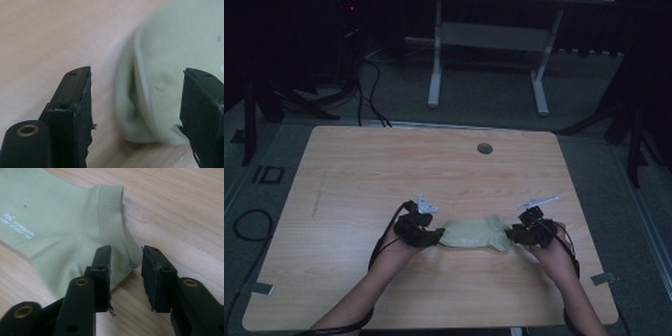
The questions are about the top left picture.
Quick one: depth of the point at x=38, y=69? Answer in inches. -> It's about 6.1 in away.
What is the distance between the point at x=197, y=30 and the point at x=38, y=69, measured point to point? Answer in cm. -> Somewhere around 10.7 cm.
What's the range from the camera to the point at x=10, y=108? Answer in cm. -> Roughly 14.5 cm from the viewpoint.
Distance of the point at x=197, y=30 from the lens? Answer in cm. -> Looks like 16.8 cm.
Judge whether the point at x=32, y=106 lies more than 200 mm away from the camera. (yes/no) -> No.
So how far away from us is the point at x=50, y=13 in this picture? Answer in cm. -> 17.3 cm, roughly.
